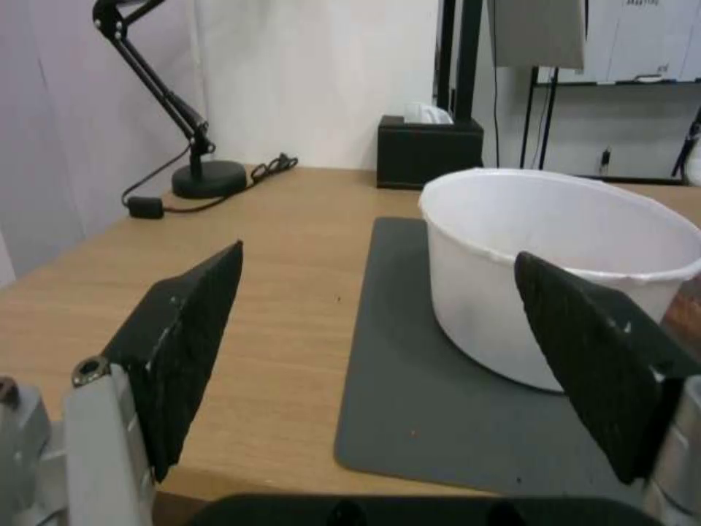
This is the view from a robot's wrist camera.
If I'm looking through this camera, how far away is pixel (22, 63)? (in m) 0.795 metres
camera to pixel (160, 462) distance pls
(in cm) 7.8 centimetres
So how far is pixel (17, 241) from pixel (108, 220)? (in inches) 7.4 inches
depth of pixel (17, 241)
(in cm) 78.7 centimetres
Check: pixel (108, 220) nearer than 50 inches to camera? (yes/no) yes
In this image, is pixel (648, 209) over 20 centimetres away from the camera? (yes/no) yes
